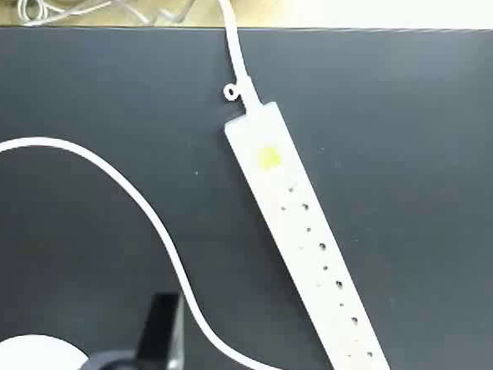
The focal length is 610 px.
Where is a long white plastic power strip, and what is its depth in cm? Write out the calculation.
Position in the image: (259, 136)
Edges: (289, 273), (339, 251)
Span in pixels = sqrt((339 - 289)**2 + (273 - 251)**2) = 55 px
True span ~ 5.2 cm
Depth = focal length * true span / span in pixels = 610 * 5.2 / 55 = 57.7 cm
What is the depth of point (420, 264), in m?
0.61
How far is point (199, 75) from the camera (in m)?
0.55
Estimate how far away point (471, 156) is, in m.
0.57
